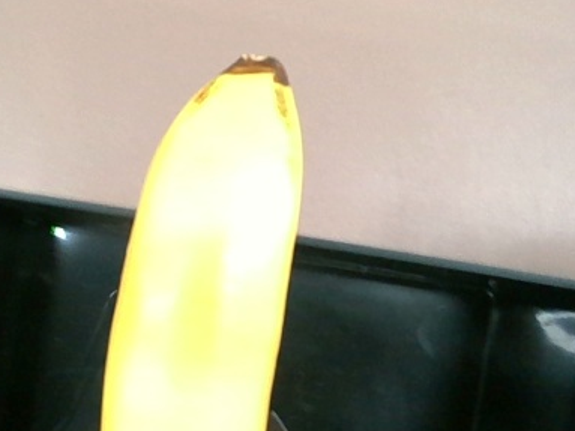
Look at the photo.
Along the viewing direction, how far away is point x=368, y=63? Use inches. 15.0 inches
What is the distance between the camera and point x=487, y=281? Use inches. 12.8 inches
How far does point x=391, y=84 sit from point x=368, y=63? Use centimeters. 2.0 centimeters
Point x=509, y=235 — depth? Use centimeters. 38.5 centimeters
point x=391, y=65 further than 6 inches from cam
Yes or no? yes
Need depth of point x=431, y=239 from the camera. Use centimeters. 38.0 centimeters
